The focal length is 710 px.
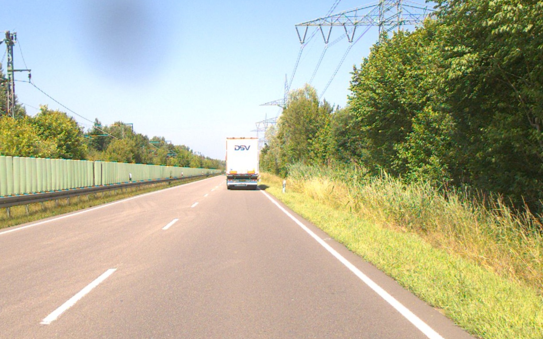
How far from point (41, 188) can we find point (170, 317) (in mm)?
20049

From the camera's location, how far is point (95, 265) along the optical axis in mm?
11421

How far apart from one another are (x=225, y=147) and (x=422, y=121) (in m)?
30.1

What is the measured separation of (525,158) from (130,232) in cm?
983

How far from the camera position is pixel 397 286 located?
9.80 m

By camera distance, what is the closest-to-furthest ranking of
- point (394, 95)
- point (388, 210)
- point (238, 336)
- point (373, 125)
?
point (238, 336) < point (388, 210) < point (394, 95) < point (373, 125)

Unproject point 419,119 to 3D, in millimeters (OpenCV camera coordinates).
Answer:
(5369, -1736, 25991)

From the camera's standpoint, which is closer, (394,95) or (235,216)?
(235,216)

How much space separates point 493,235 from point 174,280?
18.5ft

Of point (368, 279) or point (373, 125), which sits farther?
point (373, 125)

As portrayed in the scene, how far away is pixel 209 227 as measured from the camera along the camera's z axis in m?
19.1

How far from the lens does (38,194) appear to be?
2436 cm

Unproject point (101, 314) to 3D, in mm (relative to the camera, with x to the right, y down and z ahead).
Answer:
(-1830, 1486, 7612)

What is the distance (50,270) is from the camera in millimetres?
10952

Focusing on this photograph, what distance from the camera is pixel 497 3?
39.9 ft

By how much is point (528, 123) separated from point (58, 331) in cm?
1326

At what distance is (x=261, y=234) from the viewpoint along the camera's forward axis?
17.3m

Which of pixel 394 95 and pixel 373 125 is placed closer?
pixel 394 95

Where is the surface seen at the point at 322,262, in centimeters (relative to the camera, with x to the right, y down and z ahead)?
(87, 152, 1226)

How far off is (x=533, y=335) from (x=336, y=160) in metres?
41.3

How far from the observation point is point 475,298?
8.07 meters

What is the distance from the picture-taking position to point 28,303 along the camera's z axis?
810cm

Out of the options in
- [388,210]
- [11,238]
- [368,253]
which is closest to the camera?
[368,253]
